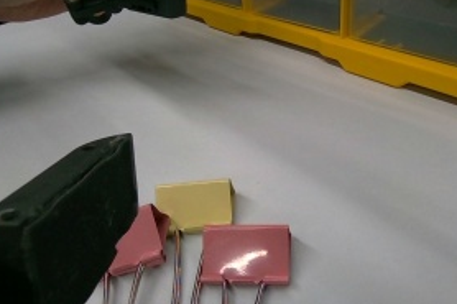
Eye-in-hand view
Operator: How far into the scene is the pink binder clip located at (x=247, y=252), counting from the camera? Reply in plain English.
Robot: The distance between the lens and the pink binder clip located at (x=247, y=252) is 0.17 meters.
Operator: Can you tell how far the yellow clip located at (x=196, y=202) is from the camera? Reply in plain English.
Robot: From the viewpoint of this photo, the yellow clip located at (x=196, y=202) is 0.19 meters away.
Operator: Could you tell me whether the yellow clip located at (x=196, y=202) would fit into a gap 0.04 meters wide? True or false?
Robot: True
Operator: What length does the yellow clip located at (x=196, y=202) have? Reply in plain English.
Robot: The true length of the yellow clip located at (x=196, y=202), not its pixel size, is 0.04 meters.
